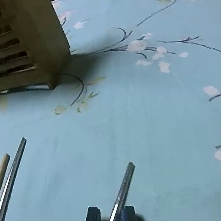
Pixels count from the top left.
Q: am i right that the slatted wooden utensil holder at <4, 47> is further from camera than the spot at <100, 164>
(yes/no)
A: Yes.
Q: i need the depth for the spot at <118, 168>
Use millimeters. Leave out the unit.
A: 143
Q: Does the spot at <212, 21> lie farther from the camera than the spot at <92, 166>? (yes/no)
A: Yes.
Q: Checking: how far is the slatted wooden utensil holder at <4, 47> from the spot at <92, 166>? Use millimeters. Leave out the unit.
A: 145
Q: Check whether the spot at <1, 118> lies at a greater depth than the spot at <62, 164>. (yes/no)
A: Yes.
